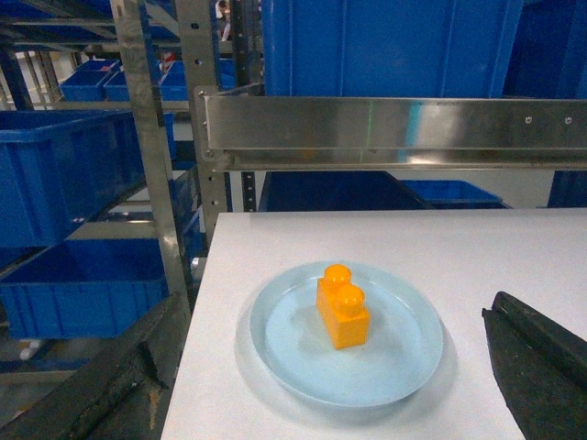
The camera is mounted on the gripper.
How far are the gripper fingertips from the yellow block at [341, 307] (centimetres)? A rough figure will do. Spell it out.
twenty-three centimetres
